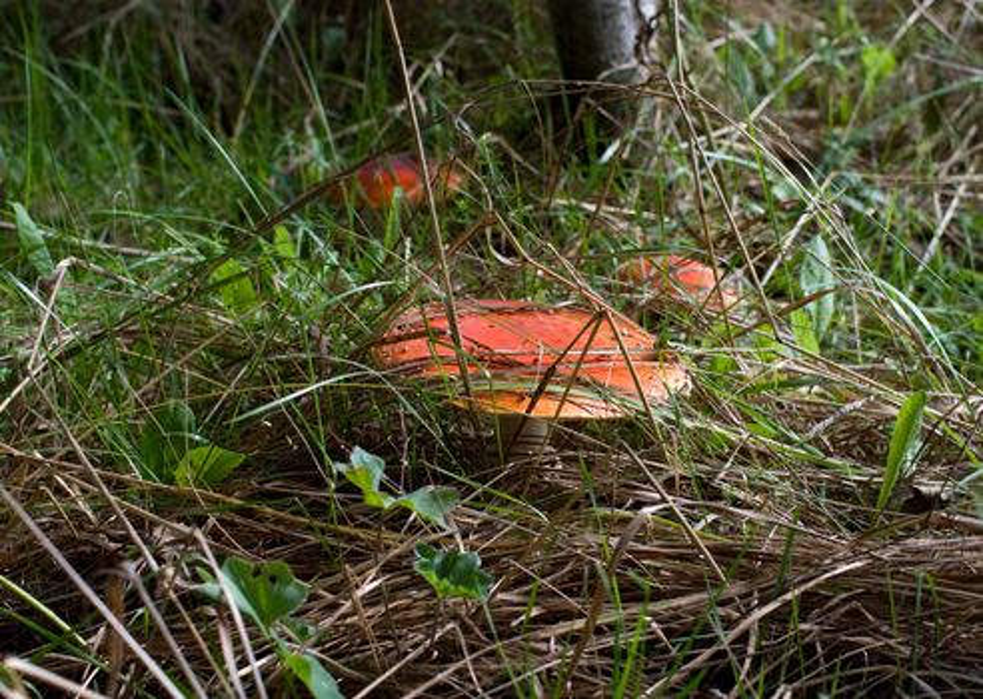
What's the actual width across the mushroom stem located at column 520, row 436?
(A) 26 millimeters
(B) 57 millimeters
A
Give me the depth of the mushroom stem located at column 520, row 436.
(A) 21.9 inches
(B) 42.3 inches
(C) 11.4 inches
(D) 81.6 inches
B
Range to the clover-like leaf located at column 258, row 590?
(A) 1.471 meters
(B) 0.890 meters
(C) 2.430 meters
B
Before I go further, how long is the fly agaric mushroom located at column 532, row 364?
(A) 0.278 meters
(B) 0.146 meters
B
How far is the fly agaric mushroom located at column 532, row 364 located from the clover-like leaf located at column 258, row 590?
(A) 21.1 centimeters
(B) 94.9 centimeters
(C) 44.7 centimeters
A
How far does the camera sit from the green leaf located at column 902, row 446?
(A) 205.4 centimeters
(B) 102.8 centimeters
B
